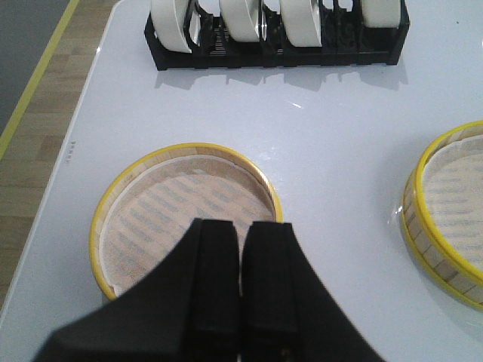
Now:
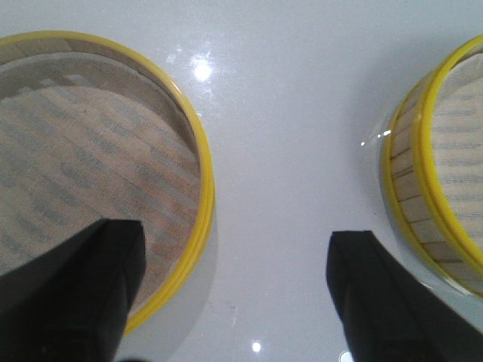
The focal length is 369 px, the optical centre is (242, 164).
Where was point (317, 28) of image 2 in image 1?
[345, 134]
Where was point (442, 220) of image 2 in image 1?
[436, 241]
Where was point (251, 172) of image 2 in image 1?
[307, 224]
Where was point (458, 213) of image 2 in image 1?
[456, 244]
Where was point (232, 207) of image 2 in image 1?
hidden
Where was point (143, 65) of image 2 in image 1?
[239, 158]
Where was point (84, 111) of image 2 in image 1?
[202, 188]
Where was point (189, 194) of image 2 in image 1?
hidden
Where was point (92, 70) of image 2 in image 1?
[207, 164]
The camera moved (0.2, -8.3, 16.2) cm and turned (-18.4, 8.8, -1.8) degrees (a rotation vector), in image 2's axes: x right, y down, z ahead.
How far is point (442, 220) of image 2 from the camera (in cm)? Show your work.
Same point in image 1: (436, 241)
Lens distortion: small
With the camera's turn undone = (436, 241) rotated by (18.4, -8.8, 1.8) degrees = (365, 125)
Parallax in y = 125 - 220 = -95 px
Pixels from centre = 125 - 164 = -39 px
Depth = (focal length · move down - pixels from centre · move ahead) / parallax = (369 · (-8.3) - (-39) · 16.2) / (-95) = (-3062.7 - (-631.8)) / (-95) = -2430.9 / (-95) = 25.6 cm
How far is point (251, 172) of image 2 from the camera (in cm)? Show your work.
Same point in image 1: (307, 224)
Lens distortion: small
With the camera's turn undone = (307, 224) rotated by (18.4, -8.8, 1.8) degrees = (249, 105)
Parallax in y = 105 - 172 = -67 px
Pixels from centre = 105 - 164 = -59 px
Depth = (focal length · move down - pixels from centre · move ahead) / parallax = (369 · (-8.3) - (-59) · 16.2) / (-67) = (-3062.7 - (-955.8)) / (-67) = -2106.9 / (-67) = 31.4 cm
